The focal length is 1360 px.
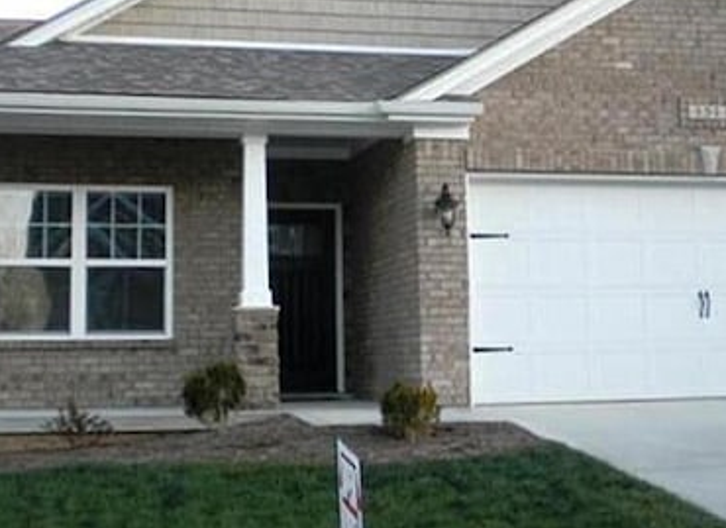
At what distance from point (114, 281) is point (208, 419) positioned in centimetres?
327

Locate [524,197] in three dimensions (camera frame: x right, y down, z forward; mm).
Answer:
(1754, -723, 14725)

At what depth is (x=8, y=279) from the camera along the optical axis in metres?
15.3

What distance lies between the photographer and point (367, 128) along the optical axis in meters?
14.6

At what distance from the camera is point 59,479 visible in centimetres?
1054

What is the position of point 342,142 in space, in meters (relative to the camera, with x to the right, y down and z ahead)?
(-0.25, -1.46, 16.33)

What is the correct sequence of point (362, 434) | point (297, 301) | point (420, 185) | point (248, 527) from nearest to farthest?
point (248, 527) → point (362, 434) → point (420, 185) → point (297, 301)

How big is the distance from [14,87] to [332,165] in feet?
15.3

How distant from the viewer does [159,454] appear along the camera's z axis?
11472 mm

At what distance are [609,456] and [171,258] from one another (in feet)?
21.4

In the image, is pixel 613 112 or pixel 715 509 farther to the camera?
pixel 613 112

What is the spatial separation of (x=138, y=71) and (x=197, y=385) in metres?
4.00

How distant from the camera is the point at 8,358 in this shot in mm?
15172

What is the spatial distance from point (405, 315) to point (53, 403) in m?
4.03

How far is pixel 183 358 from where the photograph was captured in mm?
15624

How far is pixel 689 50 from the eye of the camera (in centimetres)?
1497

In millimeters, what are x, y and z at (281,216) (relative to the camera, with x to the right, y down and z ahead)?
(-1028, -596, 17232)

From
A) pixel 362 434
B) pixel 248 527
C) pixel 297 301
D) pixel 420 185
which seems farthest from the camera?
pixel 297 301

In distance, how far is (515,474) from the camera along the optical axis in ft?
33.1

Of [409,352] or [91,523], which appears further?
[409,352]

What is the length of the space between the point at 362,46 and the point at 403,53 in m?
0.54

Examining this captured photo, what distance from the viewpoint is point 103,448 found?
12.2m

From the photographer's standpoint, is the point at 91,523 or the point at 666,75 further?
the point at 666,75
